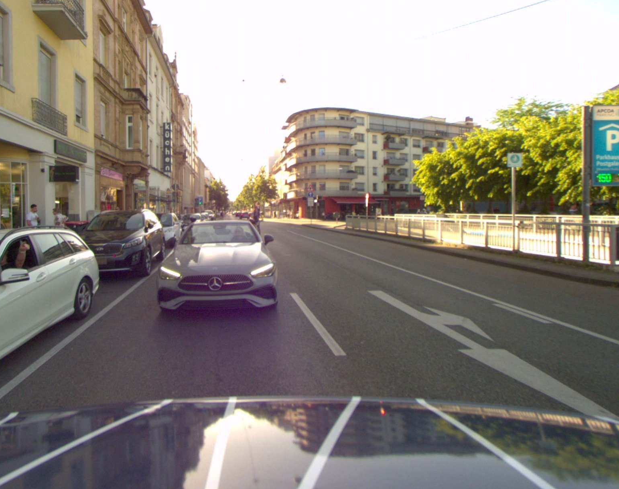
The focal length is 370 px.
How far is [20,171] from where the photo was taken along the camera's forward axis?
1292cm

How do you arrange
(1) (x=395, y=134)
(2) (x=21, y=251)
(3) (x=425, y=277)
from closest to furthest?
(2) (x=21, y=251) → (3) (x=425, y=277) → (1) (x=395, y=134)

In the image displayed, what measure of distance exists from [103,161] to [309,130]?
4754cm

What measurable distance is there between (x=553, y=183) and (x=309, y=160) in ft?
126

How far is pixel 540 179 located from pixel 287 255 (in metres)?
20.9

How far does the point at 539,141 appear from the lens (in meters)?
26.8

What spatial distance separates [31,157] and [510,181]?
29872mm

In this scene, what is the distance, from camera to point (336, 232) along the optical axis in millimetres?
27691

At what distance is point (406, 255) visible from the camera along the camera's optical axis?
14315mm

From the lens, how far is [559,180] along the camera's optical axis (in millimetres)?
23889

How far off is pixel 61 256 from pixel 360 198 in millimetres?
60595

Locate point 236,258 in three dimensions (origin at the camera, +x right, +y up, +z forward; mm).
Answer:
(-1212, -222, 5797)

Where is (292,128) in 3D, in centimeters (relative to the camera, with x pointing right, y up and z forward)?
(-335, 2004, 6278)

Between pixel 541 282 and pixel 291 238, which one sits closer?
pixel 541 282

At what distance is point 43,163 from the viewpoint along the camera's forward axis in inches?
439

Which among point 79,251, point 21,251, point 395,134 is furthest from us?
point 395,134

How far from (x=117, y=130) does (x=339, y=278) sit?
55.2 feet

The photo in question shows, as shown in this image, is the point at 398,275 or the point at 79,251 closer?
the point at 79,251

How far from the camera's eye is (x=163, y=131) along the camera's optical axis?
33739 millimetres

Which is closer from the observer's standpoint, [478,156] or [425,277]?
[425,277]

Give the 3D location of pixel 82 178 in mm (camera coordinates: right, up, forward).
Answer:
(-10305, 2937, 14708)

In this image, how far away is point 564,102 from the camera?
47.4 m

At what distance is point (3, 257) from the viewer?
343 cm
